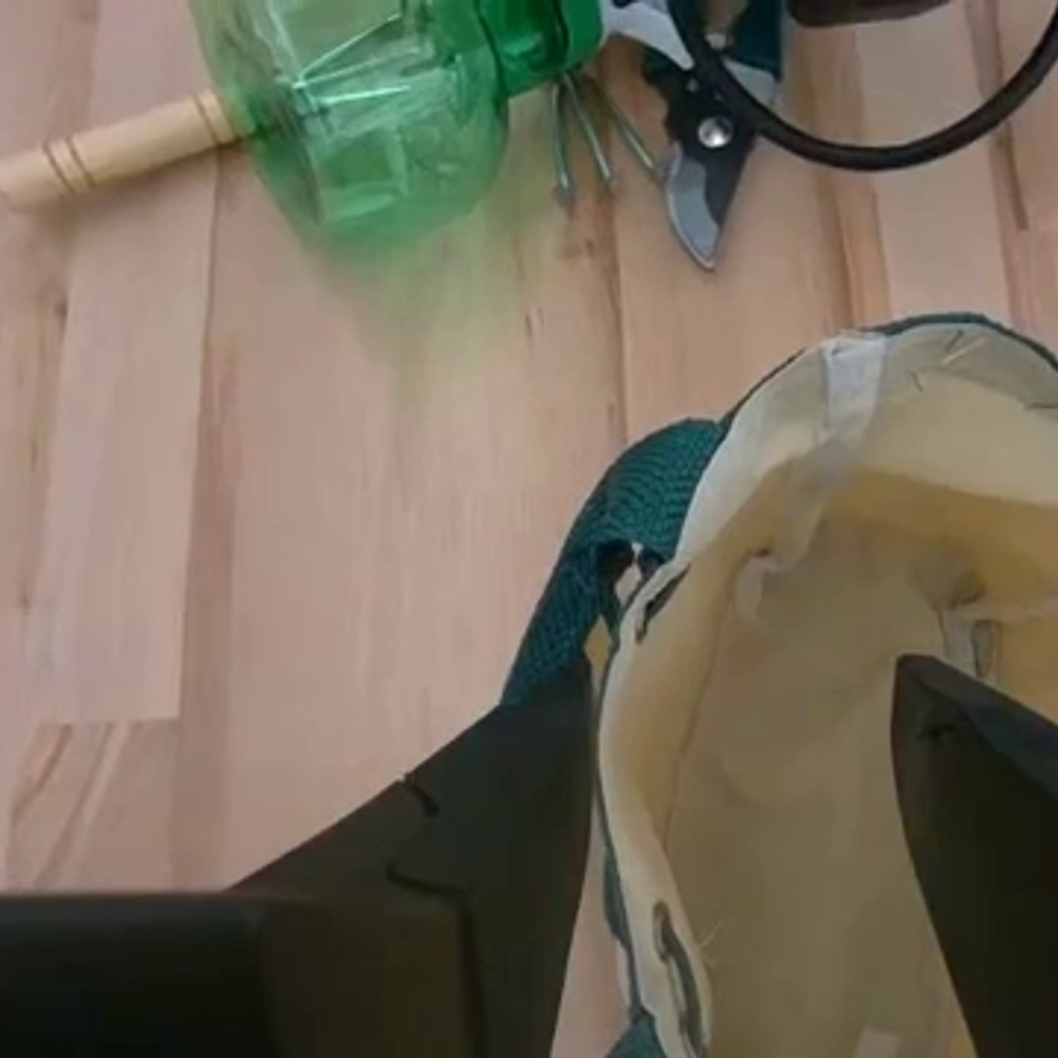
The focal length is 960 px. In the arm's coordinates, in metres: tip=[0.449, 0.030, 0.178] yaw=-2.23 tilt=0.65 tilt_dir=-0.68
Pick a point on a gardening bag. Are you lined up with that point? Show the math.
Gardening bag: pixel (912, 459)
Where the gripper would land, going straight down: (687, 771)
Error right in the image ~ 0.041 m
Error up in the image ~ 0.057 m
Image right, in the arm's axes = (cos(yaw), sin(yaw)) = (cos(-2.23), sin(-2.23)) = (-0.612, -0.790)
Image up, in the arm's axes = (-sin(yaw), cos(yaw)) = (0.790, -0.612)
Move = error right * image right + error up * image up = 0.041 * (-0.612, -0.790) + 0.057 * (0.790, -0.612) = (0.020, -0.067) m
New position = tip + move = (0.449, 0.030) + (0.020, -0.067) = (0.469, -0.037) m
Length of the move = sqrt(0.020**2 + (-0.067)**2) = 0.070 m
Lined up (within 0.02 m)? 0.070 >= 0.02, so no
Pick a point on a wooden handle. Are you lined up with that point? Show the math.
Wooden handle: pixel (101, 157)
Where the gripper would land, going straight down: (687, 771)
Error right in the image ~ -0.193 m
Error up in the image ~ 0.194 m
Image right, in the arm's axes = (cos(yaw), sin(yaw)) = (cos(-2.23), sin(-2.23)) = (-0.612, -0.790)
Image up, in the arm's axes = (-sin(yaw), cos(yaw)) = (0.790, -0.612)
Move = error right * image right + error up * image up = -0.193 * (-0.612, -0.790) + 0.194 * (0.790, -0.612) = (0.271, 0.034) m
New position = tip + move = (0.449, 0.030) + (0.271, 0.034) = (0.720, 0.064) m
Length of the move = sqrt(0.271**2 + 0.034**2) = 0.273 m
Lined up (within 0.02 m)? 0.273 >= 0.02, so no
